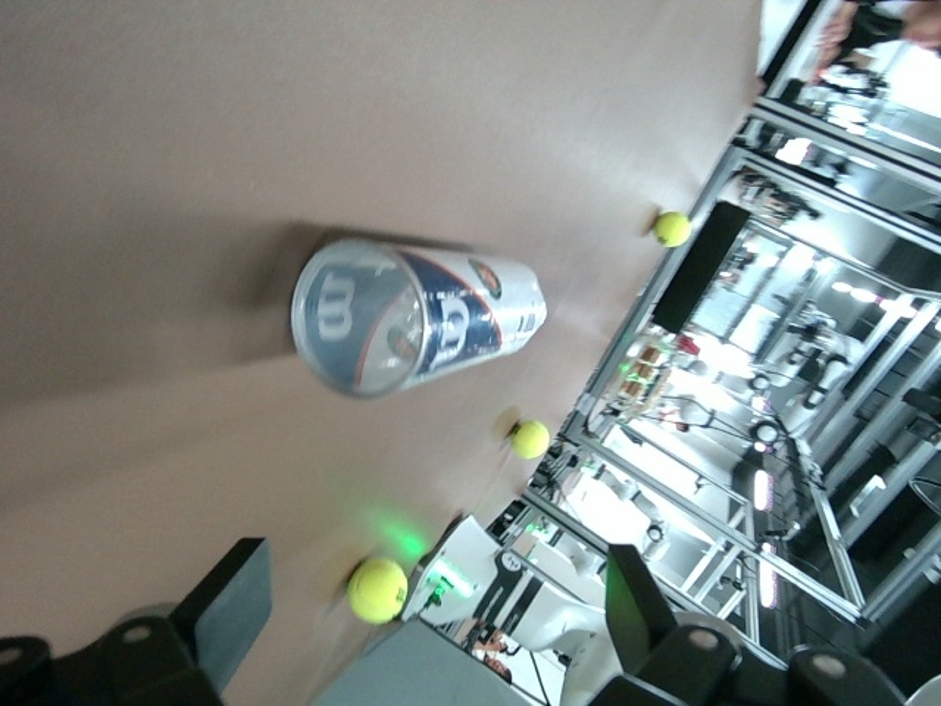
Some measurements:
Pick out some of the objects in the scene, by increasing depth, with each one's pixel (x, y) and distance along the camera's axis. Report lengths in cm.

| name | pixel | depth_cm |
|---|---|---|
| tennis ball canister | [369, 318] | 27.2 |
| yellow tennis ball | [377, 590] | 62.3 |
| yellow tennis ball | [530, 440] | 99.9 |
| yellow tennis ball | [674, 228] | 107.3 |

